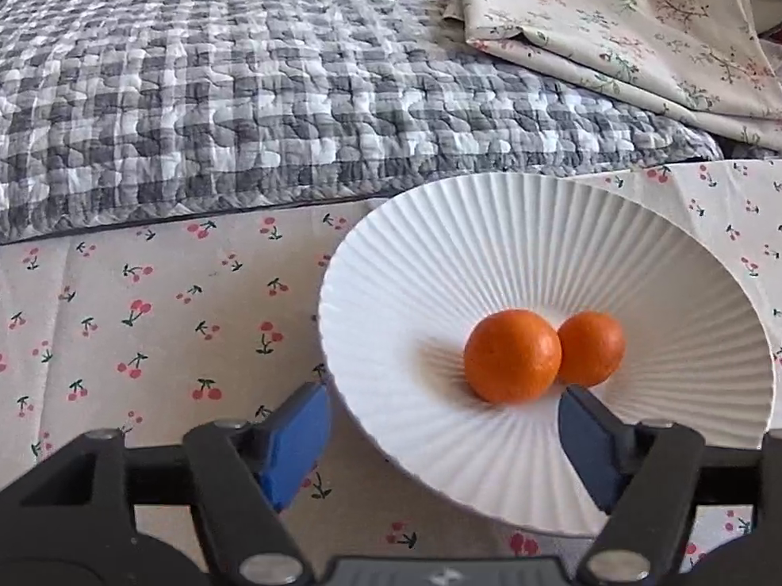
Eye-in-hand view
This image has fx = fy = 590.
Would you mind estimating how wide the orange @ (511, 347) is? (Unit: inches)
about 1.7 inches

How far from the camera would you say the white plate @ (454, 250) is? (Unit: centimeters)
about 30.8 centimeters

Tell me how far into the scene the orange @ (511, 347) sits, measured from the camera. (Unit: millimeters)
about 250 millimeters

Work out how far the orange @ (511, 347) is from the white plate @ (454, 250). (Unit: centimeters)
about 7.6 centimeters

